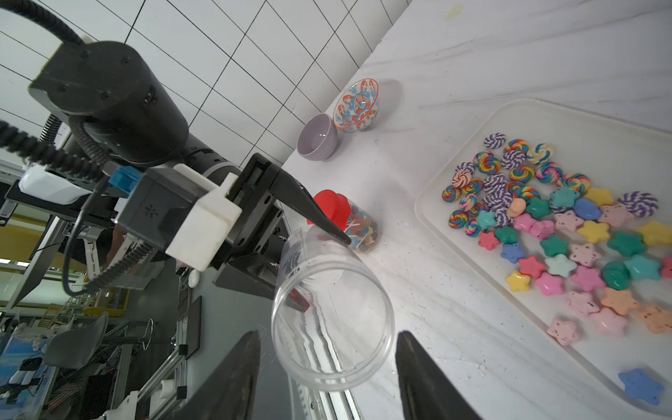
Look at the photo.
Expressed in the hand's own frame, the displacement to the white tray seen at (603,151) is 0.32 m to the right, 0.02 m up and 0.21 m forward.
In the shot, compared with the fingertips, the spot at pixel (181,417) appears lower.
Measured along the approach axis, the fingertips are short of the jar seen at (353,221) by 0.27 m.
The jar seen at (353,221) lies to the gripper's right.
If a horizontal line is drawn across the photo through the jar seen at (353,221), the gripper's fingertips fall below it.
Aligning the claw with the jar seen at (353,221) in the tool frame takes 0.04 m to the right and 0.10 m down.
